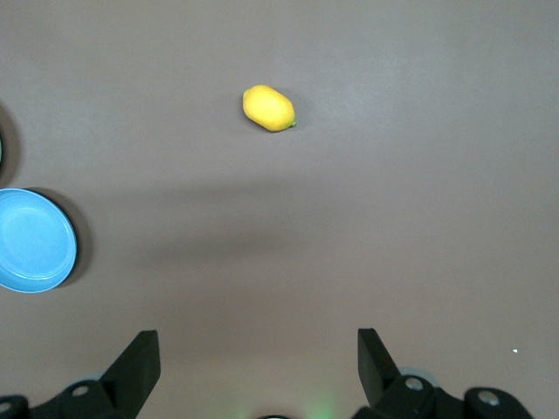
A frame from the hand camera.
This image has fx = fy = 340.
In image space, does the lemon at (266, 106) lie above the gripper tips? Yes.
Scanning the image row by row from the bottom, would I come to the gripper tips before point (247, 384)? No.
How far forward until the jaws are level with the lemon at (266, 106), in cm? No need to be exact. About 38 centimeters.
